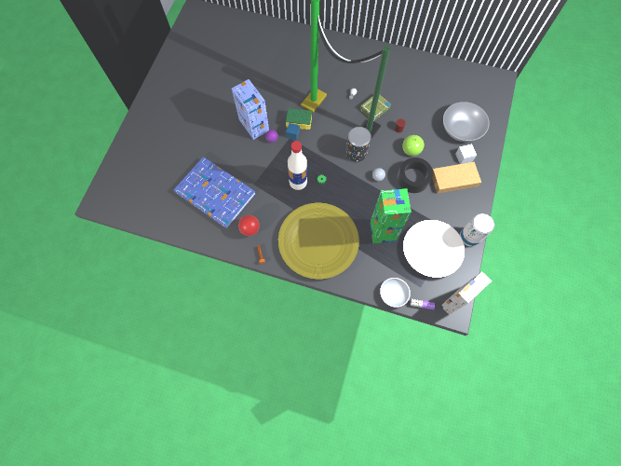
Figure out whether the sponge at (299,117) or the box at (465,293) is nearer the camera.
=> The box.
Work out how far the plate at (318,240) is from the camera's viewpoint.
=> 145 cm.
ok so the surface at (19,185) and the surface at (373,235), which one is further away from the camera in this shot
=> The surface at (19,185).
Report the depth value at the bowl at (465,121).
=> 160 cm.
